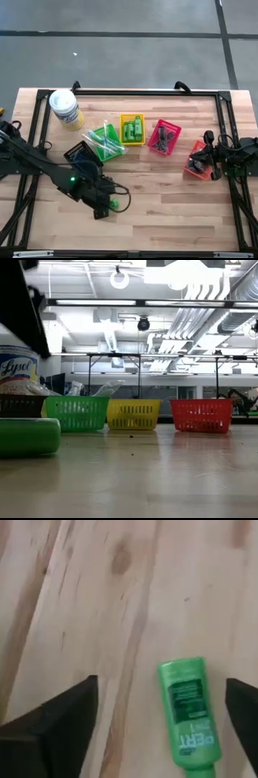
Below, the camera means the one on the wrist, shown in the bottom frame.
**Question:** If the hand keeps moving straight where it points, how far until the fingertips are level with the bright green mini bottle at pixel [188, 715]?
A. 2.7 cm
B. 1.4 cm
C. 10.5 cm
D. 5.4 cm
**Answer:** D

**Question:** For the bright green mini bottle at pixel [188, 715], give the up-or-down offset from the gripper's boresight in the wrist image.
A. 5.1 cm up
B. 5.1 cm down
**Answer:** B

